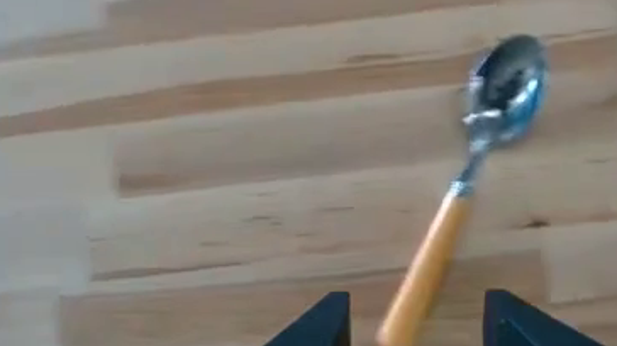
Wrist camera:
In gripper coordinates, the offset from the fingertips to the spoon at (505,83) is 6.8 cm to the right, 1.6 cm up and 23.5 cm forward.
